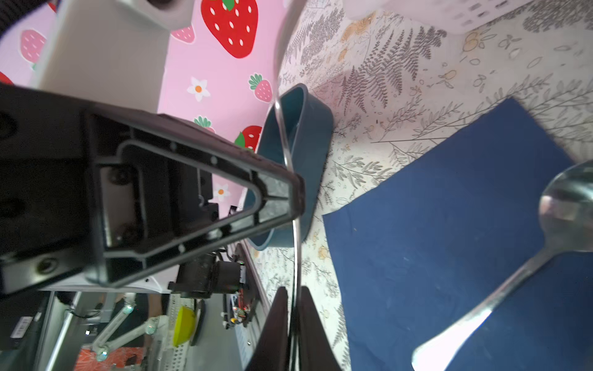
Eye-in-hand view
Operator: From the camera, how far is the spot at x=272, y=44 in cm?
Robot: 68.7
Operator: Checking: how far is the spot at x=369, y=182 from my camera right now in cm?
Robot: 23.9
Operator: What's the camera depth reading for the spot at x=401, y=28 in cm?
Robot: 25.4
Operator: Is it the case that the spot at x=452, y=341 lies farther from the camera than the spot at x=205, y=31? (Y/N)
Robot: N
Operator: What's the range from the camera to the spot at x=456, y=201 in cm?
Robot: 15.8
